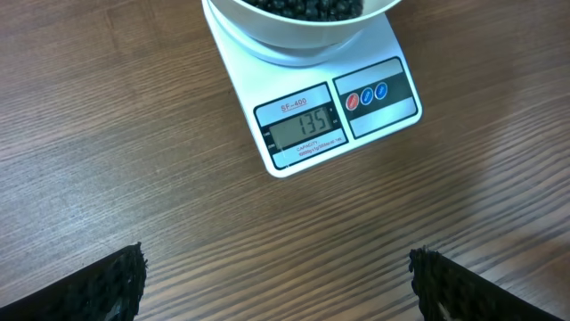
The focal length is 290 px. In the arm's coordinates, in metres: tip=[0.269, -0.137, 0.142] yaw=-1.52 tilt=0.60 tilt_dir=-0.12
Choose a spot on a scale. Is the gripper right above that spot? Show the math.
Scale: at (357, 116)
Where the gripper would land: (264, 224)
Gap right in the image ~ 0.078 m
Gap up in the image ~ 0.093 m
Image right, in the arm's axes = (cos(yaw), sin(yaw)) = (cos(-1.52), sin(-1.52)) = (0.051, -0.999)
Image up, in the arm's axes = (-sin(yaw), cos(yaw)) = (0.999, 0.051)
Move = gap right * image right + gap up * image up = 0.078 * (0.051, -0.999) + 0.093 * (0.999, 0.051) = (0.097, -0.073) m
Target = tip + move = (0.269, -0.137) + (0.097, -0.073) = (0.366, -0.210) m
Length of the move = sqrt(0.097**2 + (-0.073)**2) = 0.121 m
Lined up (within 0.02 m)? 0.121 >= 0.02, so no
